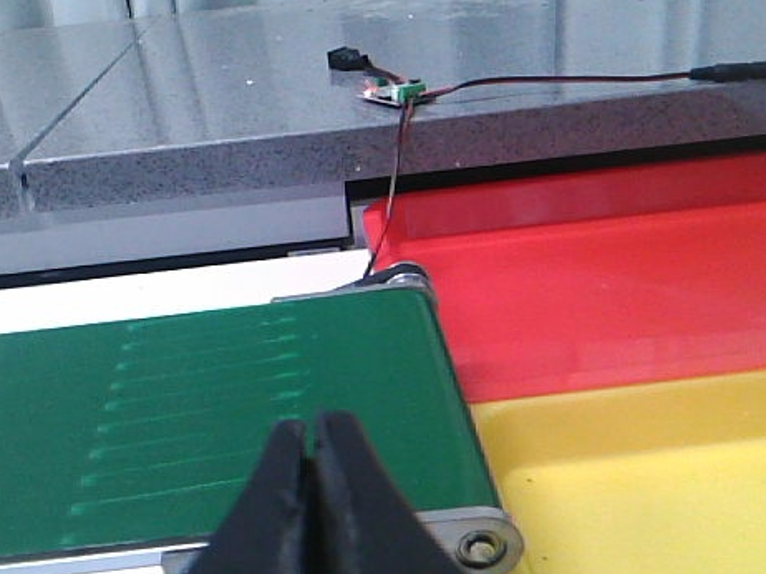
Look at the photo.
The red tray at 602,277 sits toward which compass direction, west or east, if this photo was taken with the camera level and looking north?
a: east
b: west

a

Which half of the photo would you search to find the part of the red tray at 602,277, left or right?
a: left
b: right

b

